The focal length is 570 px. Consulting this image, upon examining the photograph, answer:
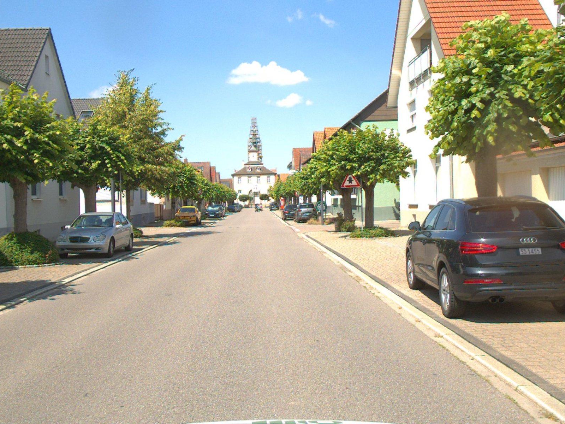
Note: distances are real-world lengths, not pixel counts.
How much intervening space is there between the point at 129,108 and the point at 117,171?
6643 millimetres

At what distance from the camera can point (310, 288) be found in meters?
10.9

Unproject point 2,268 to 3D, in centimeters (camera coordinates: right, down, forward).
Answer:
(-750, 144, 1507)

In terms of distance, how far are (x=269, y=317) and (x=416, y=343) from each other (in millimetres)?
2196

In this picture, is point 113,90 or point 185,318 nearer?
point 185,318

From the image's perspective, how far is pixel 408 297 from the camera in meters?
9.62

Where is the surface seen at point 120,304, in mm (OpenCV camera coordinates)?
(-2670, 1453, 9368)

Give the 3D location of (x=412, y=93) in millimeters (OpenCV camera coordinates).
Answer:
(6512, -5649, 28780)

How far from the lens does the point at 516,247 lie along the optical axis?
7.33m

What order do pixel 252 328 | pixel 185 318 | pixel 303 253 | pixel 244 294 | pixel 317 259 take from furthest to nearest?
pixel 303 253
pixel 317 259
pixel 244 294
pixel 185 318
pixel 252 328

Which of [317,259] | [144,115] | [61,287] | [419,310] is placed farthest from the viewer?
[144,115]

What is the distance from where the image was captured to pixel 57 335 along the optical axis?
7.32 m

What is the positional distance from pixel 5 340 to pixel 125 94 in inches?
931

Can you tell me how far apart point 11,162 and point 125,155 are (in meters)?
8.07

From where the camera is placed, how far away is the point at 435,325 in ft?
24.6

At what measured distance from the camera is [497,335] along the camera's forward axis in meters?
6.80

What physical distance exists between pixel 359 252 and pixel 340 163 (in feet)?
20.8

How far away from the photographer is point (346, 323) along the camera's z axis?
24.8ft

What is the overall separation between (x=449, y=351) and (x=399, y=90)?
1057 inches

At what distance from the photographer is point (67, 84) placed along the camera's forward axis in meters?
28.8

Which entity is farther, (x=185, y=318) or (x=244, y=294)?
(x=244, y=294)

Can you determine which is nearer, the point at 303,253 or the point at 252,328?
the point at 252,328

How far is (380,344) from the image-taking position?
21.4 feet
